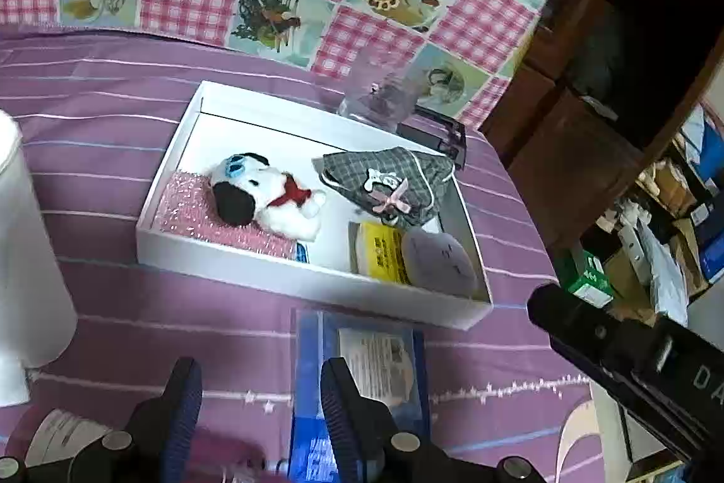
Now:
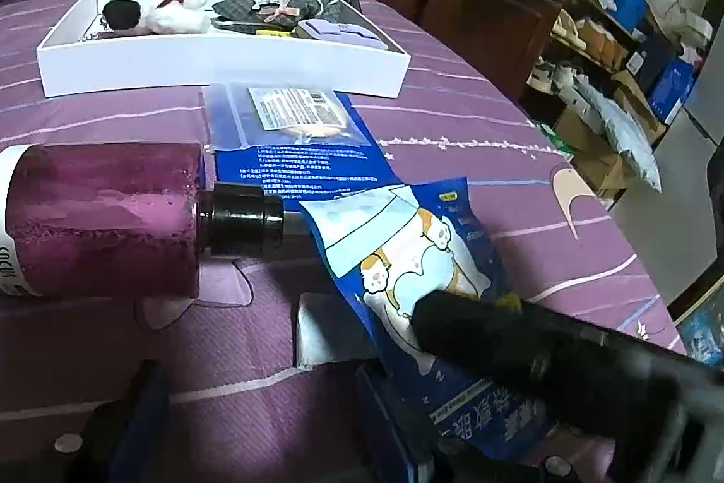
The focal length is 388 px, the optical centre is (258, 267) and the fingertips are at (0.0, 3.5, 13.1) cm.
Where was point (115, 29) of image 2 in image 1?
[224, 222]
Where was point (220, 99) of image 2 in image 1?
[311, 337]
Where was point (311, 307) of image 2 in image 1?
out of view
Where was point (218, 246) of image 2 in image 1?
out of view
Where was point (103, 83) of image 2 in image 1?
[199, 273]
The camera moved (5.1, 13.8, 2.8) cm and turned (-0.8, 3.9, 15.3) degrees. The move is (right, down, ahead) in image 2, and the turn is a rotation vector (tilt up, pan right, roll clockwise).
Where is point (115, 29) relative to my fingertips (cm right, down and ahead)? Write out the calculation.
In image 1: (224, 222)
Lens distortion: too large to triangulate
Estimated depth ≈ 21.3 cm
Right of the camera ≈ -9.7 cm
Down from the camera ≈ -16.1 cm
Offset = (right, down, depth) - fingertips = (-9.7, -16.1, 21.3) - (0.0, 3.5, 13.1) = (-9.7, -19.6, 8.2) cm
If I closed now, would that point be between the fingertips? no
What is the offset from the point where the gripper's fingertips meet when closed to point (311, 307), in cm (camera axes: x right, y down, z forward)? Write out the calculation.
In image 1: out of view, so can't triangulate
Estimated depth ≈ 14.4 cm
Right of the camera = (x - centre x) · depth / focal length = (311 - 258) · 14.4 / 388 = 2.0 cm
Down from the camera = (y - centre y) · depth / focal length = (307 - 267) · 14.4 / 388 = 1.5 cm
Offset = (right, down, depth) - fingertips = (2.0, 1.5, 14.4) - (0.0, 3.5, 13.1) = (2.0, -2.0, 1.3) cm
If I closed now, would that point be between the fingertips? no
